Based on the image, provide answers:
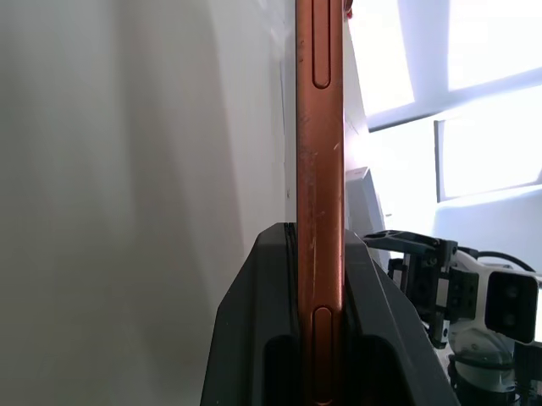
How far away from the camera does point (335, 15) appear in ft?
0.21

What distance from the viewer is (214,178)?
0.510 feet

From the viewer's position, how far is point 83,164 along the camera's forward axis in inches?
3.67

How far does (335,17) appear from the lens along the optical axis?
0.06 metres

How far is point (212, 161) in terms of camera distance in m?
0.15

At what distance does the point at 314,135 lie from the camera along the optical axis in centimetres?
6.3

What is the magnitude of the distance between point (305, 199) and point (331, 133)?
13 mm

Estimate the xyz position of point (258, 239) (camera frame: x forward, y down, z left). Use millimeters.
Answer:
(80, 8, 3)

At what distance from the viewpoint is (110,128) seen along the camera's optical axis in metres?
0.10

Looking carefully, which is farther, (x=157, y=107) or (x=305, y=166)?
(x=157, y=107)

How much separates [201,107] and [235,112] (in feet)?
0.11

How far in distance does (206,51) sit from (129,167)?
0.09 meters

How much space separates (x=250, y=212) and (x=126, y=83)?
9.1 cm

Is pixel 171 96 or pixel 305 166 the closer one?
pixel 305 166

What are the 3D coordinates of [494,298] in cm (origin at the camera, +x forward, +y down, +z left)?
(21.6, 6.1, -14.6)

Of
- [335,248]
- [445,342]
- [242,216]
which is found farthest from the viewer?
[445,342]

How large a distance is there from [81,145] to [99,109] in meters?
0.01

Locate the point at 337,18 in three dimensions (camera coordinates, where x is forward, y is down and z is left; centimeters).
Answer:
(6.4, -3.6, -1.3)

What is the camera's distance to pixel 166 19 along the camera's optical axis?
0.459 ft

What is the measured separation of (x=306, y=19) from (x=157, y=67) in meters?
0.08

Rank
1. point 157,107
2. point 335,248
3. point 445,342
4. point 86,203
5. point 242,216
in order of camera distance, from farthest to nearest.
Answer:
1. point 445,342
2. point 242,216
3. point 157,107
4. point 86,203
5. point 335,248

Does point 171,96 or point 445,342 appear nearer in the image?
point 171,96

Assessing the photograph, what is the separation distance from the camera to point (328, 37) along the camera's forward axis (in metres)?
0.06
